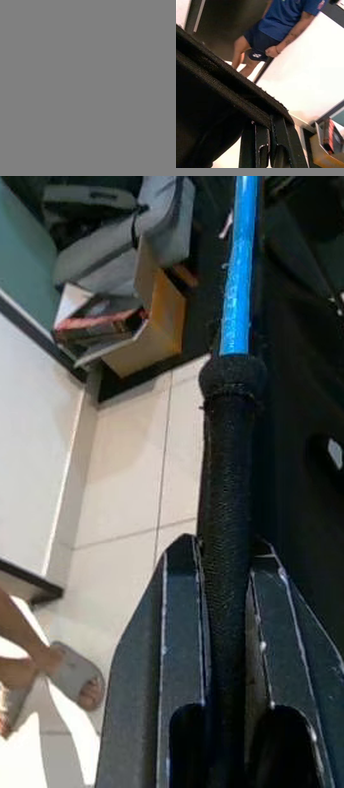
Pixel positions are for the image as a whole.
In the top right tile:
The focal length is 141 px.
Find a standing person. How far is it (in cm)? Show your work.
Pixel: (281, 20)
Edges: (262, 17), (290, 42)
Size in pixels = sqrt((290 - 262)^2 + (42 - 17)^2) = 38 px
Real size: about 26.1 cm
Distance = focal length * real size / size in pixels = 141 * 26.1 / 38 = 96.8 cm
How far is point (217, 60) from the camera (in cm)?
7.5
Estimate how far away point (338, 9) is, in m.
0.92
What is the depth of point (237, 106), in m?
0.07
